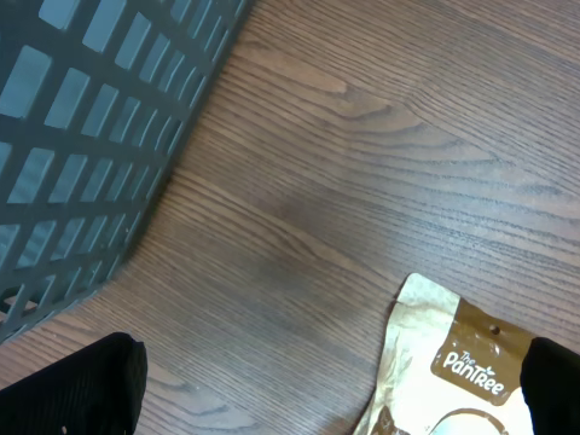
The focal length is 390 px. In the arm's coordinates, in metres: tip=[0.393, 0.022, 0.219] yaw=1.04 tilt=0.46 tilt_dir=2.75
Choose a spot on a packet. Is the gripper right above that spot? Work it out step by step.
Packet: at (454, 351)
Going straight down, the gripper lands at: (344, 260)
Error right in the picture ≈ 0.087 m
Error up in the picture ≈ -0.068 m
Picture right, in the arm's axes = (cos(yaw), sin(yaw)) = (cos(1.04), sin(1.04)) = (0.506, 0.862)
Picture up, in the arm's axes = (-sin(yaw), cos(yaw)) = (-0.862, 0.506)
Move = error right × picture right + error up × picture up = 0.087 × (0.506, 0.862) + (-0.068) × (-0.862, 0.506) = (0.103, 0.041) m
Target = tip + move = (0.393, 0.022) + (0.103, 0.041) = (0.496, 0.063) m
Length of the move = √(0.103² + 0.041²) = 0.111 m
Lined up (within 0.02 m)? 0.111 ≥ 0.02, so no
